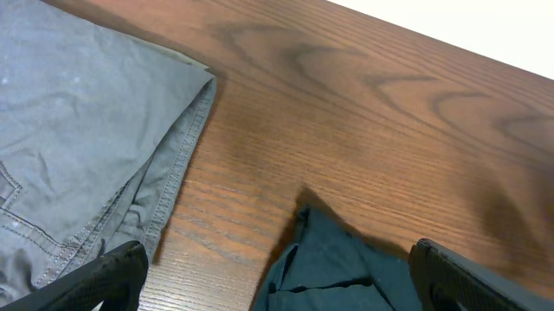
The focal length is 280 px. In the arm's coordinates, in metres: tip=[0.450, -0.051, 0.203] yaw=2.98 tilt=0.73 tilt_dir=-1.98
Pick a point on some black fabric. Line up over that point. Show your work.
Black fabric: at (331, 275)
Going straight down, the gripper lands at: (235, 235)
Gap right in the picture ≈ 0.104 m
Gap up in the picture ≈ -0.042 m
Picture right, in the arm's axes = (cos(yaw), sin(yaw)) = (cos(2.98), sin(2.98)) = (-0.987, 0.161)
Picture up, in the arm's axes = (-sin(yaw), cos(yaw)) = (-0.161, -0.987)
Move = gap right × picture right + gap up × picture up = 0.104 × (-0.987, 0.161) + (-0.042) × (-0.161, -0.987) = (-0.096, 0.058) m
Goal = tip + move = (0.450, -0.051) + (-0.096, 0.058) = (0.354, 0.007) m
Distance to move = √((-0.096)² + 0.058²) = 0.112 m
Already lined up (within 0.02 m)? 0.112 ≥ 0.02, so no
